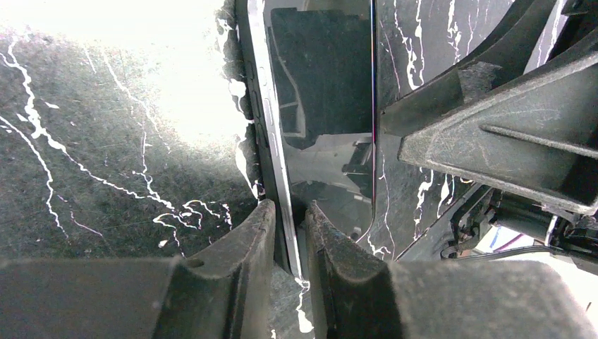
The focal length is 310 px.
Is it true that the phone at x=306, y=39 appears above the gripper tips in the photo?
Yes.
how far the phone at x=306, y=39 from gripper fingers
Roughly 8 cm.
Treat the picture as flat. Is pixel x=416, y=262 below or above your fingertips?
Below.
